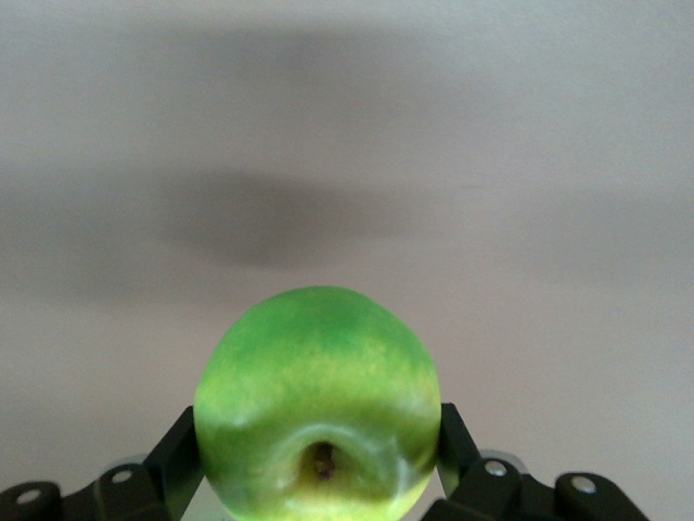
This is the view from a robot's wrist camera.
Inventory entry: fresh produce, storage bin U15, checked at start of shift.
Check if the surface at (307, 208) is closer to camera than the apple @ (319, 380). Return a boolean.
False
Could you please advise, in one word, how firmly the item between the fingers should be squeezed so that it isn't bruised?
Gently
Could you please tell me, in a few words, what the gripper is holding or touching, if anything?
A green apple
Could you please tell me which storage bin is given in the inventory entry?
The storage bin given is U15.
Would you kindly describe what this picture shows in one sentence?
A green apple sits between two black gripper fingers against a plain, pale grey background with soft shadows.
